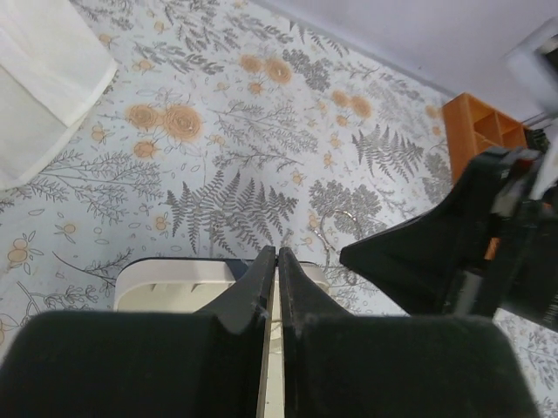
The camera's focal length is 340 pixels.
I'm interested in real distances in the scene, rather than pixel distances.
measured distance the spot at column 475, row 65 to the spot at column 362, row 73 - 25.9 cm.
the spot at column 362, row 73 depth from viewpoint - 56.2 cm.
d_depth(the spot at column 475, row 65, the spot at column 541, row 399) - 11.9 cm.
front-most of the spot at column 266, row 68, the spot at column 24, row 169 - The spot at column 24, row 169.
